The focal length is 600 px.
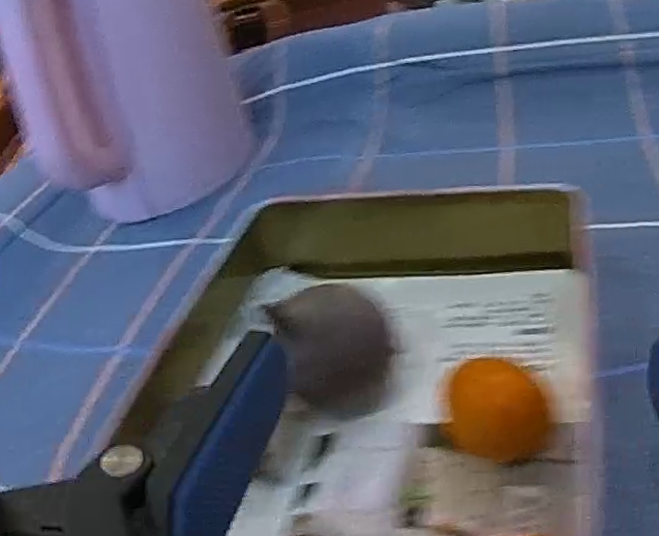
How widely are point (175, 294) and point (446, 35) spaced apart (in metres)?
0.26

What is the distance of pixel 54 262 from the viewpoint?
0.37 metres

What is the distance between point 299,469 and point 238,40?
3.12 meters

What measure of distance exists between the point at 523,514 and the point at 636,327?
0.09 meters

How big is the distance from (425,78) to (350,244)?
0.18 meters

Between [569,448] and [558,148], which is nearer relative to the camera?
[569,448]

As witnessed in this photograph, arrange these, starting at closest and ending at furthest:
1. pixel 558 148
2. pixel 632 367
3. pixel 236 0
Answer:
1. pixel 632 367
2. pixel 558 148
3. pixel 236 0

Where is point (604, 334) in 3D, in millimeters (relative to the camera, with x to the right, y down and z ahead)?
(107, 29, 216)

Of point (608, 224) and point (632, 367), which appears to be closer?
point (632, 367)

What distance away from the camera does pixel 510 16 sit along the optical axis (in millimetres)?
383

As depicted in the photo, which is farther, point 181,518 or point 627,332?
point 627,332

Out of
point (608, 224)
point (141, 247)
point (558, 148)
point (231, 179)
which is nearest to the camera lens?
point (608, 224)

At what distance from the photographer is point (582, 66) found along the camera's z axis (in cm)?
35.6

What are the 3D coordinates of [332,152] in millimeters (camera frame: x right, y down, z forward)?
(1, -78, 399)

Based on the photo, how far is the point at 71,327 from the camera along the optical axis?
31.0cm

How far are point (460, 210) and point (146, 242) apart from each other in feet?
0.70

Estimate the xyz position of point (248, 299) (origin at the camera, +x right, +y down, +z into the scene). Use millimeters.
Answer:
(-38, 15, 272)

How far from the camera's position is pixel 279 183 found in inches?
15.13

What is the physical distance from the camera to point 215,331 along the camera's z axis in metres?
0.24

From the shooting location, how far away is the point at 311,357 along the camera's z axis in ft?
0.66

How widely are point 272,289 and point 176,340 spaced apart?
0.249ft

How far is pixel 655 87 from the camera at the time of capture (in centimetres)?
33.1

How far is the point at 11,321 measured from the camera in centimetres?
32.6
